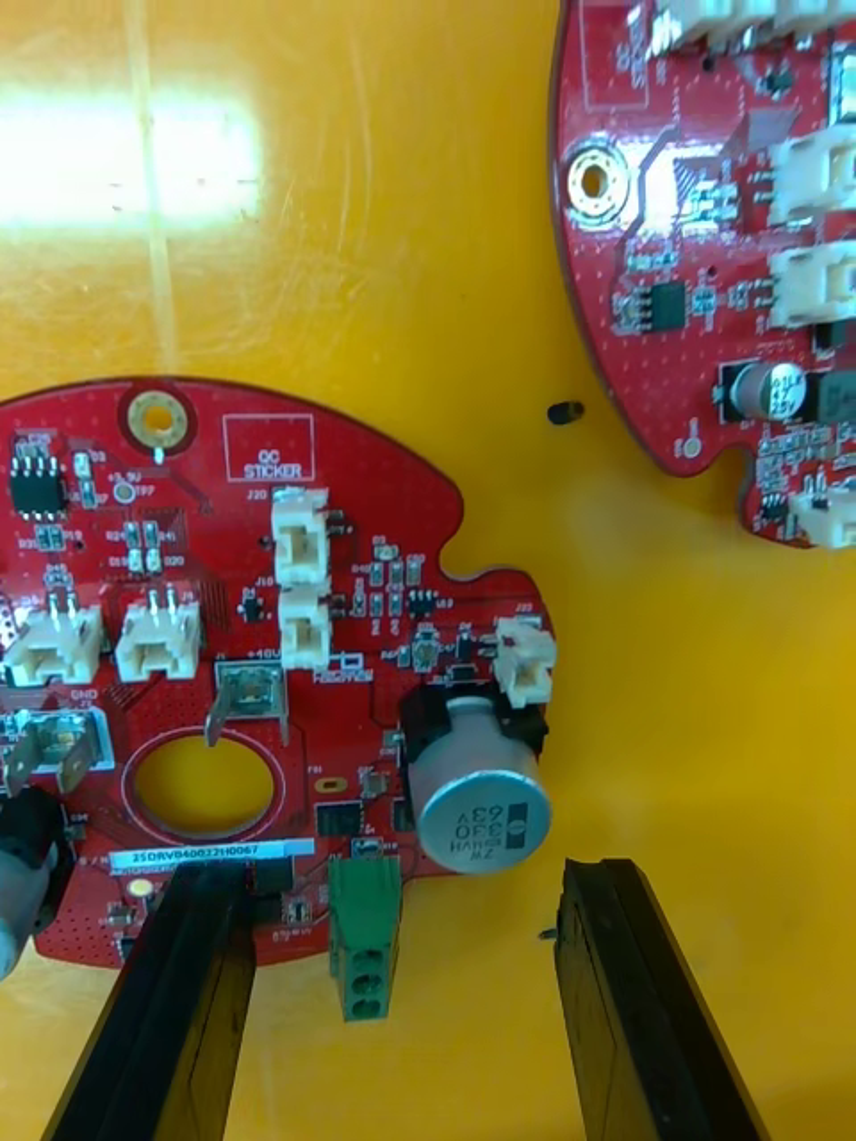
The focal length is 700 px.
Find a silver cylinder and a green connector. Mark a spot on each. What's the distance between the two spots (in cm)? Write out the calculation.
Silver cylinder: at (471, 797), depth ≈ 7.8 cm
Green connector: at (364, 904), depth ≈ 9.6 cm
Gap in the image plane ≈ 2.5 cm
Depth gap = 9.6 - 7.8 = 1.8 cm
Total distance = sqrt(gap in the image plane^2 + depth gap^2) = sqrt(2.5^2 + 1.8^2) = 3.1 cm
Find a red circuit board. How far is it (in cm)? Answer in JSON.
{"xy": [213, 508], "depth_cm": 7.9}
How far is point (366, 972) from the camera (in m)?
0.095
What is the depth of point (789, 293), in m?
0.077
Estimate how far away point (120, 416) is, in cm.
7.4
